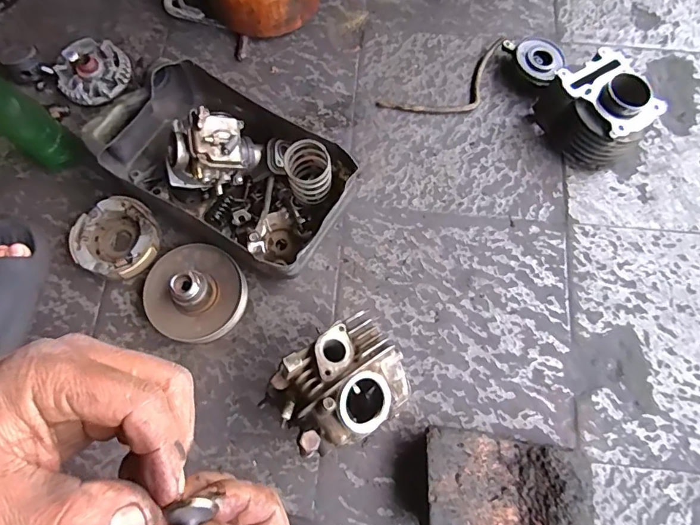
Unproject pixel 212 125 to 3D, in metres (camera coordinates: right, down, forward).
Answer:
(-0.156, -0.155, 0.520)

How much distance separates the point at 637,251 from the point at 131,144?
2.229 feet

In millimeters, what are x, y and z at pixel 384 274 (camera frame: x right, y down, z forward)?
(46, 15, 599)

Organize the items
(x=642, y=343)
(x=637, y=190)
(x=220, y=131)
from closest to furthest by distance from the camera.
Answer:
(x=220, y=131)
(x=642, y=343)
(x=637, y=190)

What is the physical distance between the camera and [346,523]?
518 mm

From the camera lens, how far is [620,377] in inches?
22.17

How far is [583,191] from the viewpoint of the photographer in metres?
0.631

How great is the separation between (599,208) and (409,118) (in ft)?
0.952

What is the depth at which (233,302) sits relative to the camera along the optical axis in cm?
56.5

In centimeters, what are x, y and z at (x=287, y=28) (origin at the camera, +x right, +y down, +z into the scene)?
(-9.3, -34.7, 67.9)

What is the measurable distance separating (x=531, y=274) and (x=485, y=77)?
0.999 ft

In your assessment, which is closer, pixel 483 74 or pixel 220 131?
pixel 220 131

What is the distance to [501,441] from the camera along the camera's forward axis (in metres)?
0.514

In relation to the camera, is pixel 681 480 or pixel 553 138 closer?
pixel 681 480

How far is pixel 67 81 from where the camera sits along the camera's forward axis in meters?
0.659

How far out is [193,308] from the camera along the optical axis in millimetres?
563

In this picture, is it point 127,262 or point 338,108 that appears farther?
point 338,108

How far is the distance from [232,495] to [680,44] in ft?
2.845

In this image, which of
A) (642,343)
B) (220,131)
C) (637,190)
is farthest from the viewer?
(637,190)

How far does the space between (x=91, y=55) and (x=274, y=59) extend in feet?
0.869

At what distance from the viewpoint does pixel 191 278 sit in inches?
20.87

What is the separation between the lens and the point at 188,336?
552mm

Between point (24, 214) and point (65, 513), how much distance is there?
1.957ft
